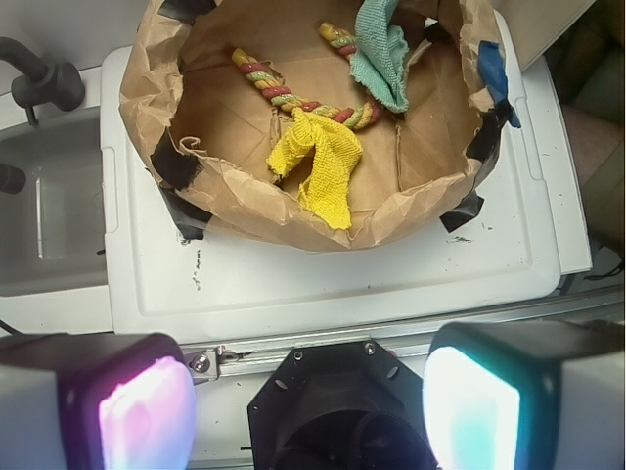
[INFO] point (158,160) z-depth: 0.177 metres
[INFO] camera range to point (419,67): 0.289 metres
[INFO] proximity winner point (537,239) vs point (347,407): point (347,407)
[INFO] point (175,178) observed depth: 0.179 metres
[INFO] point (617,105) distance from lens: 0.476 metres
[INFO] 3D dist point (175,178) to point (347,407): 0.173 metres
